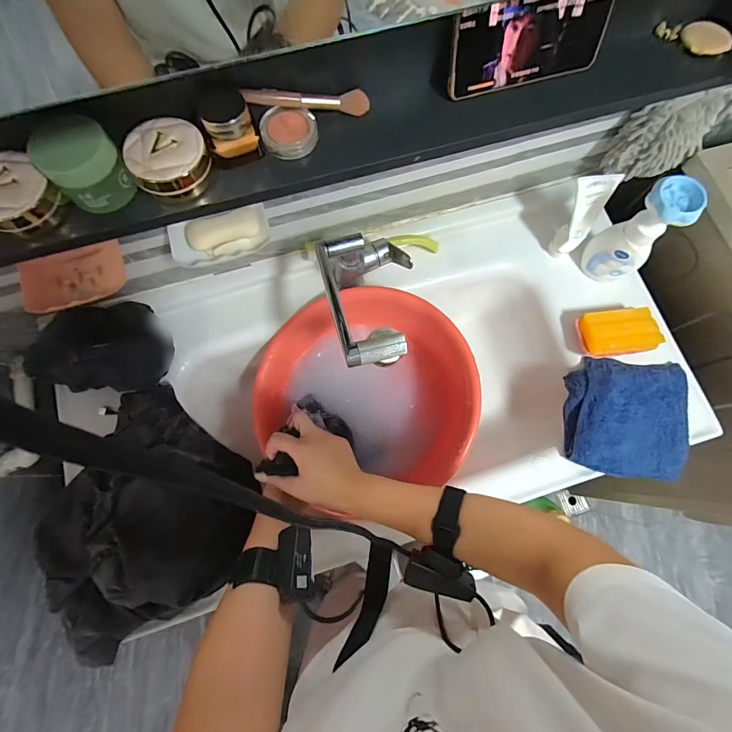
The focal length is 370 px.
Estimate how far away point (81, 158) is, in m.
0.309
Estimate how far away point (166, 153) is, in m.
0.339
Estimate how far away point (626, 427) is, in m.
0.586
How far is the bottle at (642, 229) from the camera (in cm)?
58.5
